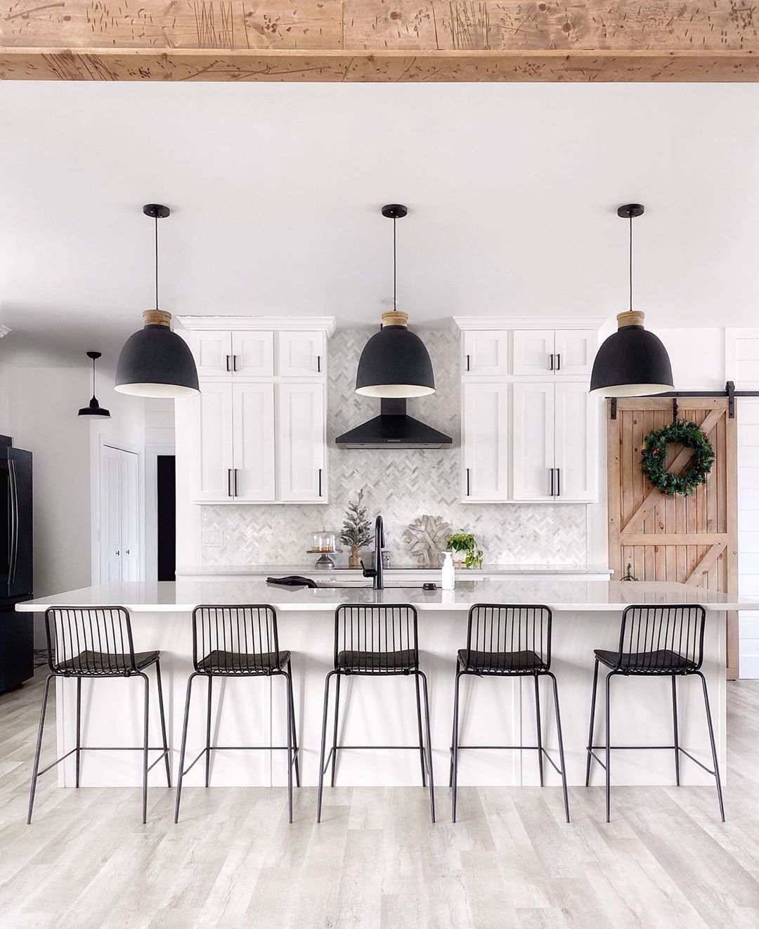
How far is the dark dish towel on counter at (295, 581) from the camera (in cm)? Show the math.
Opposite edges: (266, 579), (315, 582)
True size ≈ 27.6 cm
Apparent size = √((315 - 266)² + (582 - 579)²) = 49 px
Focal length ≈ 740 px
Distance = focal length × true size / apparent size = 740 × 27.6 / 49 = 416.8 cm
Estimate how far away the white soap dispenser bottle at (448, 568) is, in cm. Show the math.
Opposite edges: (448, 551), (448, 591)
True size ≈ 20.9 cm
Apparent size = 591 - 551 = 40 px
Distance = focal length × true size / apparent size = 740 × 20.9 / 40 = 386.6 cm
